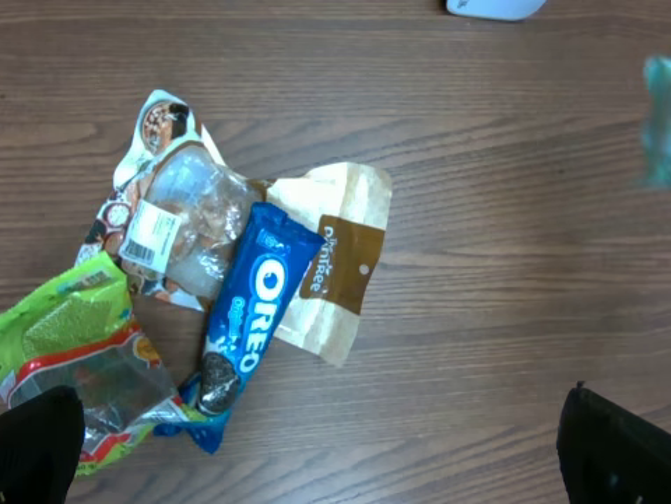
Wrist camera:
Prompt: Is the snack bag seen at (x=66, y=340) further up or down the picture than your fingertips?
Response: up

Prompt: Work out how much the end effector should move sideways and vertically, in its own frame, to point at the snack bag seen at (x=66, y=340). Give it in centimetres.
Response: left: 17.0 cm, down: 11.8 cm

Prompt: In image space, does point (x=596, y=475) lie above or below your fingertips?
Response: below

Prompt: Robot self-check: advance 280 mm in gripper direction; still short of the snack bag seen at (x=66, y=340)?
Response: no

